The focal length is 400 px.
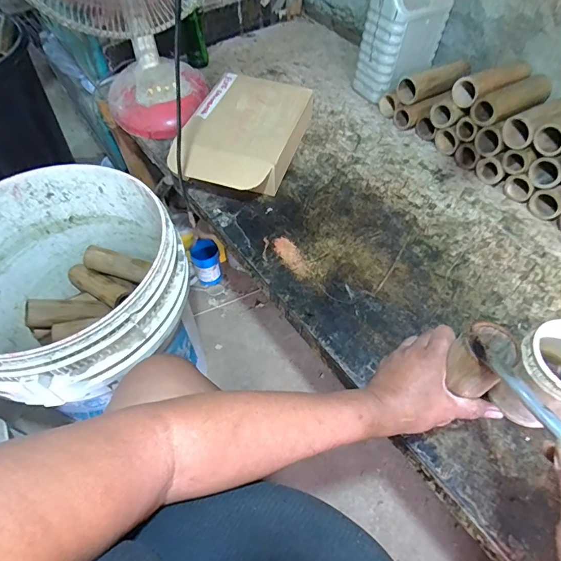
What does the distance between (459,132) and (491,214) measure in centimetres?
18.8

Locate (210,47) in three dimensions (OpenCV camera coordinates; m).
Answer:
(-0.192, -0.639, 1.109)

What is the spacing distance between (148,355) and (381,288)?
16.15 inches

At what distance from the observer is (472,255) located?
70.4 centimetres

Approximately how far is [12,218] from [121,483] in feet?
2.457

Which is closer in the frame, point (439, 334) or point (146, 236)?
point (439, 334)

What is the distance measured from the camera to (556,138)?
0.688m

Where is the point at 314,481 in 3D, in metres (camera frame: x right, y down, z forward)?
(0.082, 0.481, 0.960)

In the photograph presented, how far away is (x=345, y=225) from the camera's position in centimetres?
73.9

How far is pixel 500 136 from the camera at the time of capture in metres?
0.753

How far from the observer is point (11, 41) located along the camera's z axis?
3.826ft

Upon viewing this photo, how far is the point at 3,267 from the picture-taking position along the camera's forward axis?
0.846m

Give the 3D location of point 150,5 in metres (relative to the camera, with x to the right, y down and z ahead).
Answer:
(-0.237, -0.499, 0.737)

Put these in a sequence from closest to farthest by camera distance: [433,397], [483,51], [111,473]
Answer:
[111,473] < [433,397] < [483,51]

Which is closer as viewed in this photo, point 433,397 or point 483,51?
point 433,397

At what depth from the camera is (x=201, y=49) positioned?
1.018 metres

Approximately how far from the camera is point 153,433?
1.012 feet

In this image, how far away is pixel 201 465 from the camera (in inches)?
12.84

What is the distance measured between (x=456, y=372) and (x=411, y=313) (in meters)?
0.210

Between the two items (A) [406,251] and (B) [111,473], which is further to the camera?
(A) [406,251]

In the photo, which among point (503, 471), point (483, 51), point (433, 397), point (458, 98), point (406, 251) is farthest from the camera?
point (483, 51)

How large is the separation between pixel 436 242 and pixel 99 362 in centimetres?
60.6

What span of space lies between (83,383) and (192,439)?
40.0cm
